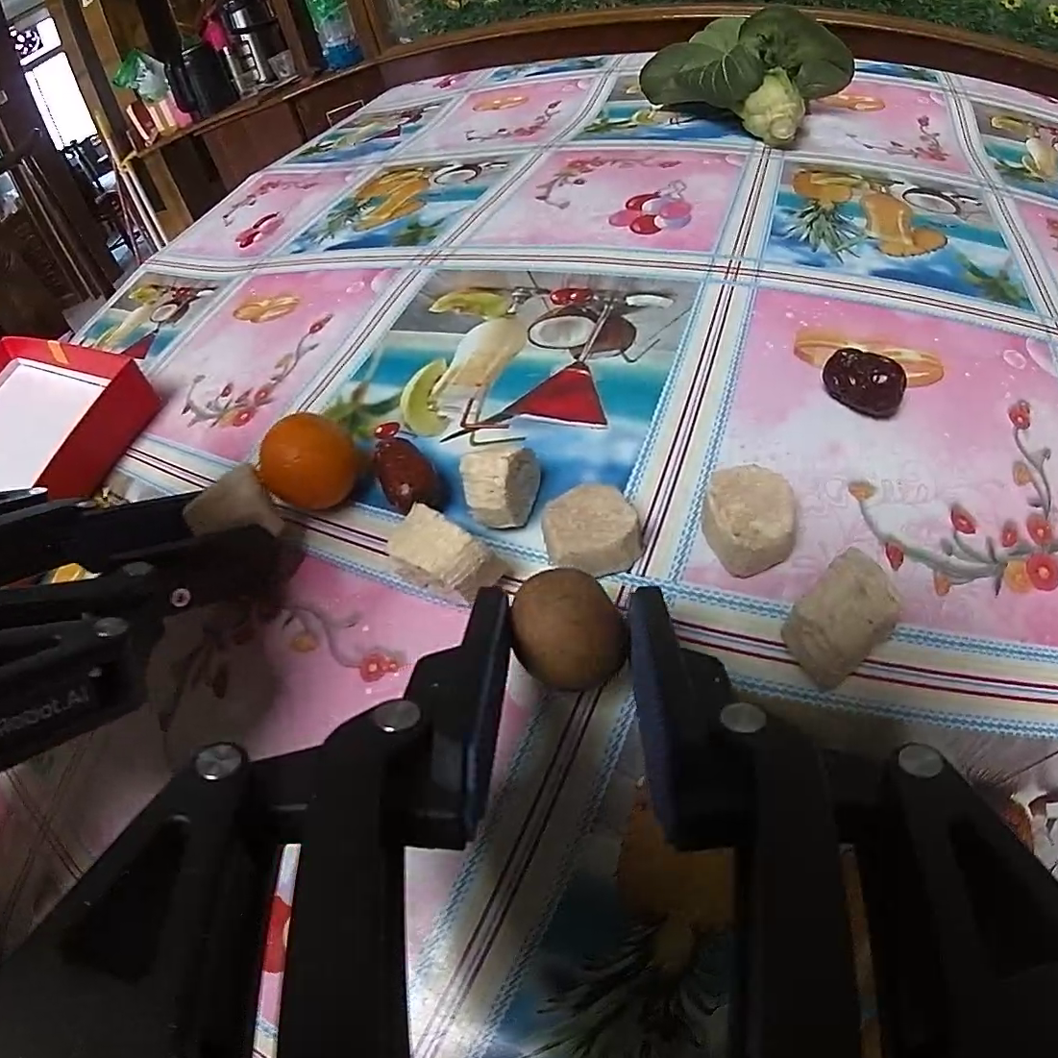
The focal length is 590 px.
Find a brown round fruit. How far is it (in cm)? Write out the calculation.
Pixel: (568, 629)
Endpoints: (562, 568), (575, 690)
Apparent size = sqrt((575 - 562)^2 + (690 - 568)^2) = 123 px
True size: about 2.5 cm
Distance = focal length * true size / apparent size = 590 * 2.5 / 123 = 12.0 cm
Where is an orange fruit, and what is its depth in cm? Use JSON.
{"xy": [311, 464], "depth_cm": 16.1}
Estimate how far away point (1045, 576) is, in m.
0.118
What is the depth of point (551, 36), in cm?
102.8
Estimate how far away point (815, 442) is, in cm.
16.2
